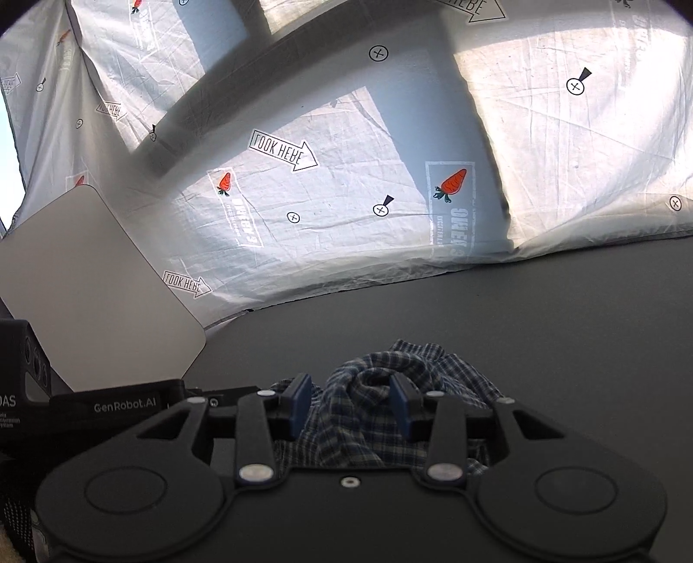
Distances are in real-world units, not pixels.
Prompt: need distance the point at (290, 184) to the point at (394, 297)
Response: About 0.300 m apart.

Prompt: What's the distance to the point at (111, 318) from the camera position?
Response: The depth is 0.593 m.

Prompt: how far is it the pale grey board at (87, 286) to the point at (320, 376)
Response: About 0.581 m.

